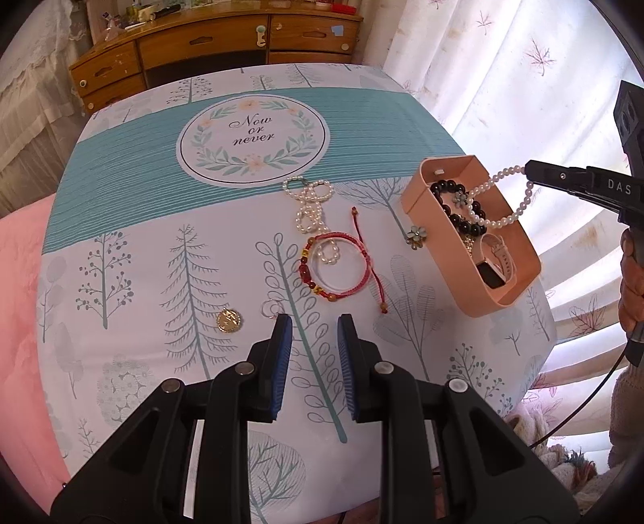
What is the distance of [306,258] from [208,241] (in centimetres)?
9.4

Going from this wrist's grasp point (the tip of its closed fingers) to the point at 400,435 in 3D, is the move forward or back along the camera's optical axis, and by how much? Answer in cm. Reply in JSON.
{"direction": "back", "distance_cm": 8.3}

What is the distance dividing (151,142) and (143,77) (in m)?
0.76

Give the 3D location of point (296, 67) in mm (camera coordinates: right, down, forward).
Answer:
(-39, -381, 401)

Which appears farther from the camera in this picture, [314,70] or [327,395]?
[314,70]

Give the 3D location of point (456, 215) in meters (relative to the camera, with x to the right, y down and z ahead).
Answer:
(0.156, -0.041, 0.240)

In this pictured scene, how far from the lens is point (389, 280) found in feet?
0.73

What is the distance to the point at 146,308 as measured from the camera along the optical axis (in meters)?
0.18

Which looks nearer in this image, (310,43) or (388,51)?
(388,51)

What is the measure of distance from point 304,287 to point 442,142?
0.34 m

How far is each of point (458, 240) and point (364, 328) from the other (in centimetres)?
11.7

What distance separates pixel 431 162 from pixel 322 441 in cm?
29.6

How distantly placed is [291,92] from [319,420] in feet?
1.45

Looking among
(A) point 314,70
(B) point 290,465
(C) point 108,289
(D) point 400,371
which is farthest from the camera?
(A) point 314,70

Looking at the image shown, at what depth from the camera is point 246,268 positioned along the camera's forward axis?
0.21 meters

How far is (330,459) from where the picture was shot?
148 millimetres

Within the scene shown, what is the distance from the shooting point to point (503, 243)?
236 millimetres

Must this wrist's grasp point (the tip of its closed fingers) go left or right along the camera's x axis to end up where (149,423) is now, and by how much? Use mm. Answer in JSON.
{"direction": "left", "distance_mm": 50}

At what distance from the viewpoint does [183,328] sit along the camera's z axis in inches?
7.08

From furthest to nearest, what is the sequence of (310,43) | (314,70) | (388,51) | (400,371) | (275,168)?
(310,43) → (388,51) → (314,70) → (275,168) → (400,371)

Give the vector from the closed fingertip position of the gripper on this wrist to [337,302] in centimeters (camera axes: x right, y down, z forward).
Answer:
(1.9, 0.8, 7.8)

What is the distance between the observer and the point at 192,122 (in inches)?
11.45

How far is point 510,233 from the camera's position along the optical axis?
24.6 centimetres

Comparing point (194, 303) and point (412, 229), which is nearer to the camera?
point (194, 303)

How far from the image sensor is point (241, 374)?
0.252 feet

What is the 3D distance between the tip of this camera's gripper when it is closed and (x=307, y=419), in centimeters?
10.2

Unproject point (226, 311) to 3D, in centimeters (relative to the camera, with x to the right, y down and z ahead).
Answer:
(-7.3, 4.8, 18.9)
